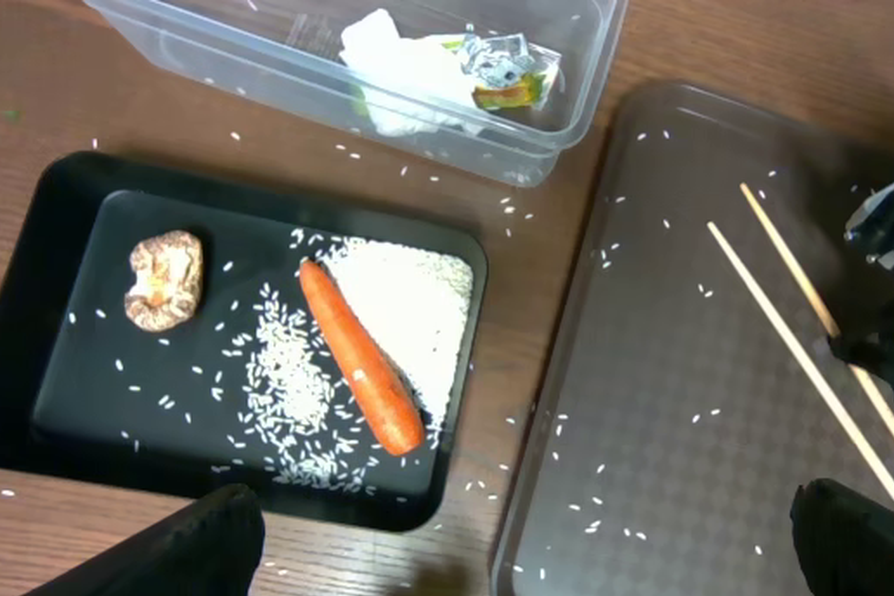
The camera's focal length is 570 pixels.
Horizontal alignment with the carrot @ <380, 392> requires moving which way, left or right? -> left
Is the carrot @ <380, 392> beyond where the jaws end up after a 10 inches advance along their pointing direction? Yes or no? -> no
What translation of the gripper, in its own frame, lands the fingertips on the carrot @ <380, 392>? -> 3.6 inches left; 4.9 inches down; 8.6 inches forward
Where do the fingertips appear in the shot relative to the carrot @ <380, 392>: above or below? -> below
